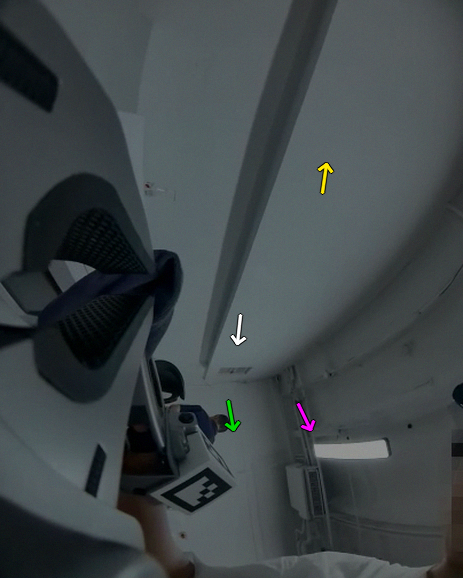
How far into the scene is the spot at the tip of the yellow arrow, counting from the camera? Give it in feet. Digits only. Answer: 2
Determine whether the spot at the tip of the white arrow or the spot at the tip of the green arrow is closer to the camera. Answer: spot at the tip of the white arrow
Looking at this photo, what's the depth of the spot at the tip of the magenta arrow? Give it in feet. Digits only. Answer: 8
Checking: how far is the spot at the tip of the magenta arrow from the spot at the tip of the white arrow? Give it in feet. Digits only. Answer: 7
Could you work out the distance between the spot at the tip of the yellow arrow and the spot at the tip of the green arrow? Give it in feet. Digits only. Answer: 13
